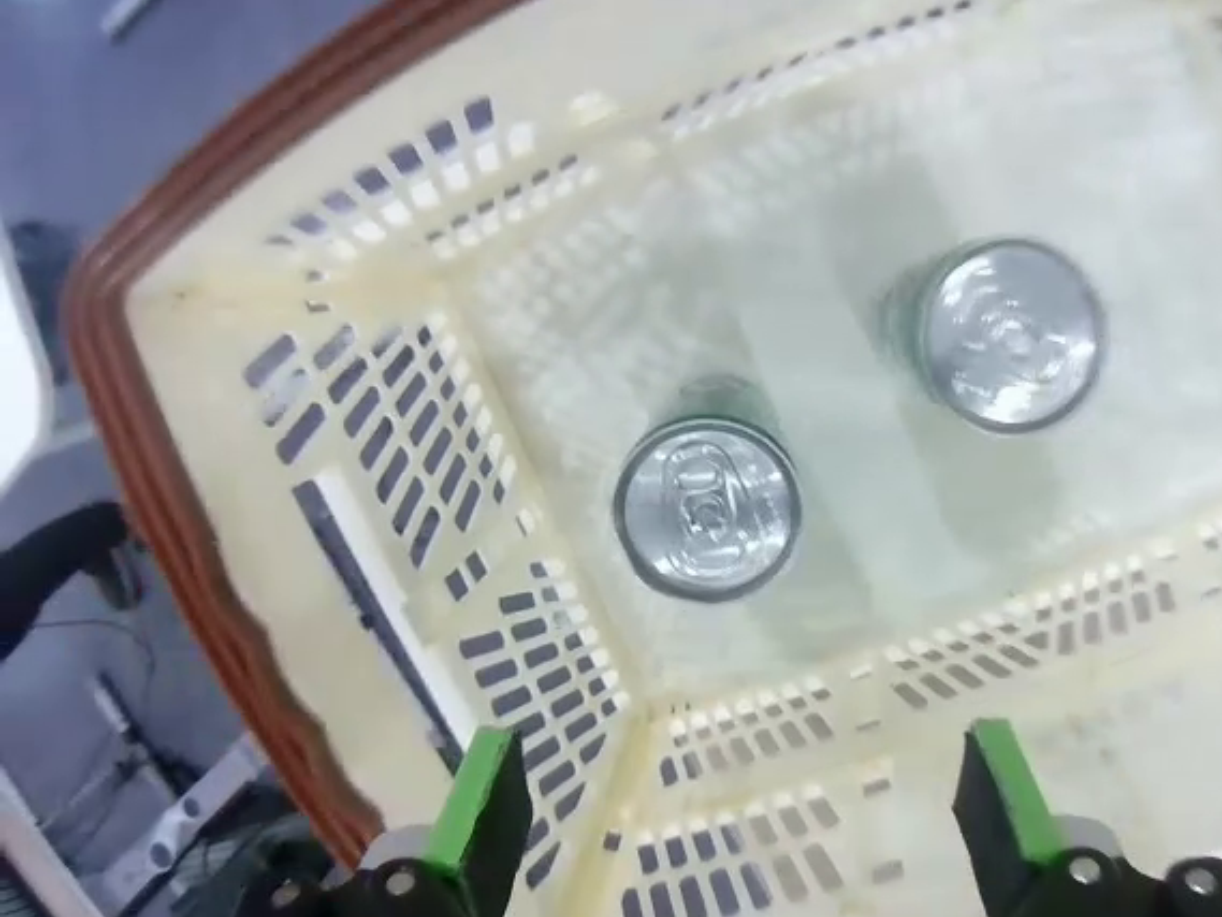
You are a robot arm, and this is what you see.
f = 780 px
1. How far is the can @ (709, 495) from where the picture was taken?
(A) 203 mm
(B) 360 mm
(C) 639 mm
A
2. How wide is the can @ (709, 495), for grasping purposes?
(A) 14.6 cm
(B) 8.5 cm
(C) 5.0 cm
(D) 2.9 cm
C
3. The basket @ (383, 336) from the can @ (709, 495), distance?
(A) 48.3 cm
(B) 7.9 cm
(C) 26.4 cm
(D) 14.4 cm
D
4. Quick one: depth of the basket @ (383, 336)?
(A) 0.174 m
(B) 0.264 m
B
